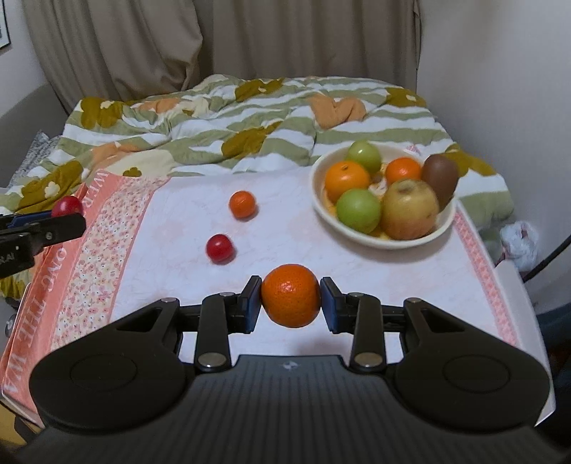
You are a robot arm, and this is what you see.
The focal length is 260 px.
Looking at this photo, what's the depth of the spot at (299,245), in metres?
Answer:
I'd say 0.318 metres.
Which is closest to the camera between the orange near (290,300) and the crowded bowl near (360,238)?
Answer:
That would be the orange.
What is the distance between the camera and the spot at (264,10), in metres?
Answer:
About 1.030 metres from the camera.
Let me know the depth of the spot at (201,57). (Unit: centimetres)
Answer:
About 117.0 centimetres.
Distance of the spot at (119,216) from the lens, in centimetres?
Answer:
About 37.6 centimetres.
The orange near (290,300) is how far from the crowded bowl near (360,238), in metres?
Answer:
Roughly 0.170 metres.
